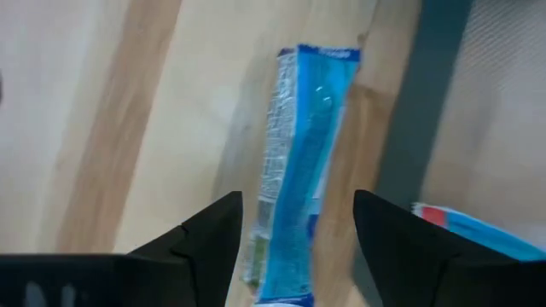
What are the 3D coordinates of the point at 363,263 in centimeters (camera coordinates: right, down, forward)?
(4.7, 5.8, 14.9)

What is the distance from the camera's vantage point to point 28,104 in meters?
0.148

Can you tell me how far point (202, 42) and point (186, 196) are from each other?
83 mm

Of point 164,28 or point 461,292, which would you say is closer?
point 461,292

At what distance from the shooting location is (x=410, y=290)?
0.070m

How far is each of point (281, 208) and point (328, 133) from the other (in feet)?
0.133

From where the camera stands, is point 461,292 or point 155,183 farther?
point 155,183

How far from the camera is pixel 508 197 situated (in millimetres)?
146

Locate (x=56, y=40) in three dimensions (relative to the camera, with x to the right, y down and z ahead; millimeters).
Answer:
(-117, -62, 146)

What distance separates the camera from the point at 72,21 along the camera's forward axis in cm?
14.6

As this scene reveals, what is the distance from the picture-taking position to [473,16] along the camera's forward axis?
14.3 cm

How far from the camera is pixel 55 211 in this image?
0.490ft

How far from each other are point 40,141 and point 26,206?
0.036 metres

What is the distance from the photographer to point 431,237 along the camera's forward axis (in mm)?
67

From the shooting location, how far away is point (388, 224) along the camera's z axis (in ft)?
0.260
